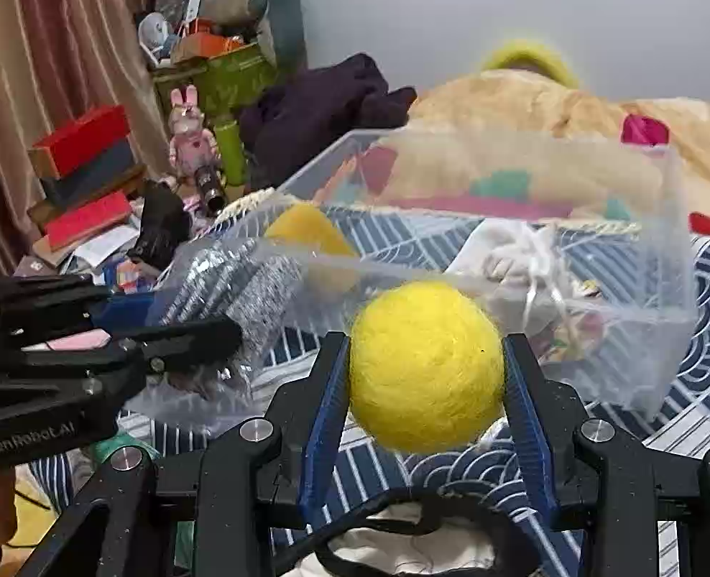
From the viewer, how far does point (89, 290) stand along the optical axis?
0.581 ft

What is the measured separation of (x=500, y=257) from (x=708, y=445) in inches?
5.80

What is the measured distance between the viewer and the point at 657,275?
24.6 cm

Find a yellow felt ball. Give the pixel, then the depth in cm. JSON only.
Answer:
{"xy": [427, 365], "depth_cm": 10.6}

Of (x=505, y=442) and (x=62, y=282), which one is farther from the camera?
(x=505, y=442)

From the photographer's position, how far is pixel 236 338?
17.5cm

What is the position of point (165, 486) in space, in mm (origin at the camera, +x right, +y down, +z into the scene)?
(-36, 37, 71)

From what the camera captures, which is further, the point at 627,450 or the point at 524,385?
the point at 524,385

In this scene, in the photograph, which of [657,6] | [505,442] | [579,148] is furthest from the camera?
[657,6]

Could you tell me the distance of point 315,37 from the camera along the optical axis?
5.384 ft

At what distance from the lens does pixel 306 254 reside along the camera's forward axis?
0.223 m

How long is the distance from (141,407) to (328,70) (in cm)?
84.2

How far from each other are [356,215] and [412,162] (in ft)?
0.232

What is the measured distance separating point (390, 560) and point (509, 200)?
269 mm

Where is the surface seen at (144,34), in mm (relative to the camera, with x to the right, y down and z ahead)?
(-985, -1068, 1577)

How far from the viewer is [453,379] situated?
0.340 ft

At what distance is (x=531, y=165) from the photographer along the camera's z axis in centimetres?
29.7

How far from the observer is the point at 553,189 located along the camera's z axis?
0.300 metres
